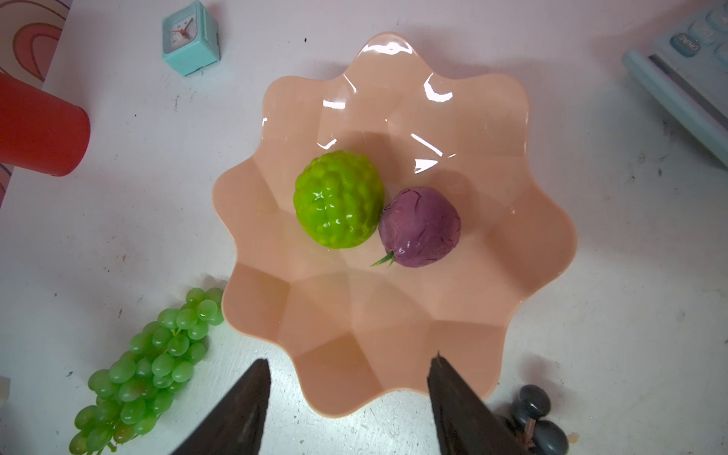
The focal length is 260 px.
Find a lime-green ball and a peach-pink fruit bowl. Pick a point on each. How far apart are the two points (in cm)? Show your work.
Lime-green ball: at (338, 200), depth ~ 18.1 cm
Peach-pink fruit bowl: at (355, 315), depth ~ 21.9 cm
Gap in the image plane ~ 9.0 cm
Depth gap = 21.9 - 18.1 = 3.8 cm
Distance = sqrt(gap in the image plane**2 + depth gap**2) = sqrt(9.0**2 + 3.8**2) = 9.8 cm
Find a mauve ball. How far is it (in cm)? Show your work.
Position in the image: (419, 226)
Edge pixels: (388, 252), (449, 201)
Apparent span = sqrt((449 - 388)**2 + (252 - 201)**2) = 80 px
True span ~ 5.4 cm
Depth = focal length * true span / apparent span = 260 * 5.4 / 80 = 17.6 cm
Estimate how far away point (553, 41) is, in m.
0.22
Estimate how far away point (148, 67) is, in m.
0.36
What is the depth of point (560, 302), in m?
0.20
